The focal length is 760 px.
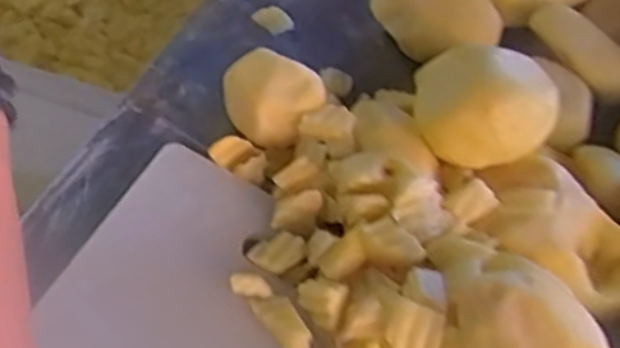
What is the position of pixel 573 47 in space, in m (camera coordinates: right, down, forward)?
(0.173, -0.085, 0.538)

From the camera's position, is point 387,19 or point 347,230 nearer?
point 347,230

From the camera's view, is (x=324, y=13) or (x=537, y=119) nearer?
(x=537, y=119)

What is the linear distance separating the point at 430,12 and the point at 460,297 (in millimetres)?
217

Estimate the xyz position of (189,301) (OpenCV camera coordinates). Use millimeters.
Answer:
(-61, 64, 386)

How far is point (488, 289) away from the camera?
36.4cm

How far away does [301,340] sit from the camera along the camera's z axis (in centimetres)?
38.4

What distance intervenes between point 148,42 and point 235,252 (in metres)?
0.669

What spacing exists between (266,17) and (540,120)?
0.200 metres

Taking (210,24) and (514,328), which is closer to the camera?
(514,328)

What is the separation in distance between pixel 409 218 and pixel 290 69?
11.1 centimetres

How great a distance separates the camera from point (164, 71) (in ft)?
1.584

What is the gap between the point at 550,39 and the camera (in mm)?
540

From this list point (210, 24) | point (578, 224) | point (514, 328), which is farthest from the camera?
point (210, 24)

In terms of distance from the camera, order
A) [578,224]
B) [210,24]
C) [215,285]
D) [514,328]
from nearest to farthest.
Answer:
[514,328]
[215,285]
[578,224]
[210,24]

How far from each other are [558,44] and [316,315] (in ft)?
0.878

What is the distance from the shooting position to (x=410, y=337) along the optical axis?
37.4 centimetres

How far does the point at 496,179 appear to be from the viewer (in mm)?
440

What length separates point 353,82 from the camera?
1.708 ft

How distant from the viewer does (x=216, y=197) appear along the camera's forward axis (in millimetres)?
428

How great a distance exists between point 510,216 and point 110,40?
2.302 ft

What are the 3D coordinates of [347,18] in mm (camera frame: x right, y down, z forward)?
(26, -114, 560)

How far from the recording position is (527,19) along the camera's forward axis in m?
0.543
